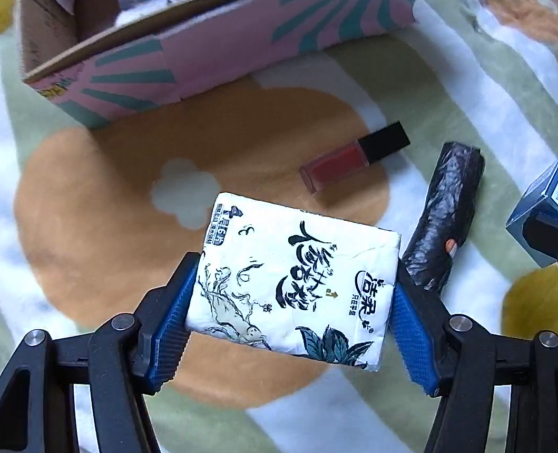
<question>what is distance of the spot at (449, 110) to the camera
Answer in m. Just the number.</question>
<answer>0.239</answer>
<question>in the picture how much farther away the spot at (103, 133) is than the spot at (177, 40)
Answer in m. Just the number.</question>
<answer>0.056</answer>
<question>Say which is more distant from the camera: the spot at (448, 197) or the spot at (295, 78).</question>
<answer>spot at (295, 78)</answer>
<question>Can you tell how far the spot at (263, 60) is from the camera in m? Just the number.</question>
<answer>0.234</answer>
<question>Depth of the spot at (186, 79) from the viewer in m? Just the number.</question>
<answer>0.215</answer>
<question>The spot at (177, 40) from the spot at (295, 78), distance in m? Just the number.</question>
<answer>0.106</answer>
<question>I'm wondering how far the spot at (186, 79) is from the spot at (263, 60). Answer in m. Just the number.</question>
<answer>0.064</answer>
